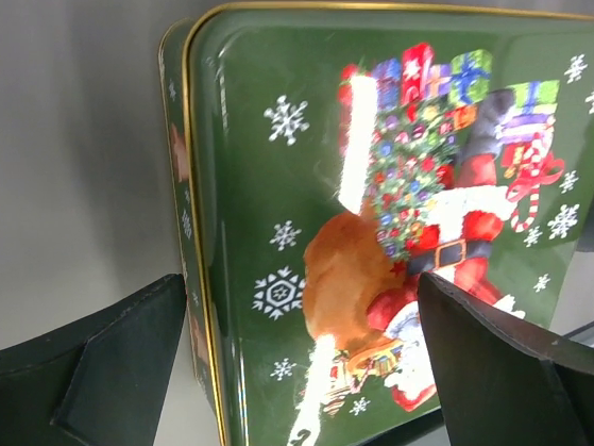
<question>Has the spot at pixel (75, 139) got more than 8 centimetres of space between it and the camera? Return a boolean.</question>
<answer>True</answer>
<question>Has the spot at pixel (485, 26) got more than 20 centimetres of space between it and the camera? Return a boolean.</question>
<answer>False</answer>
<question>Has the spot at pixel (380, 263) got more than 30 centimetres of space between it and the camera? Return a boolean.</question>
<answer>False</answer>
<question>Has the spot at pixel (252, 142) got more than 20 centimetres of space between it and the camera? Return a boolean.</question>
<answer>False</answer>
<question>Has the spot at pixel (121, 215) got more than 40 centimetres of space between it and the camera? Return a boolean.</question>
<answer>False</answer>
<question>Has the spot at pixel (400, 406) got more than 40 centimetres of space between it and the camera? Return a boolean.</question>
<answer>False</answer>
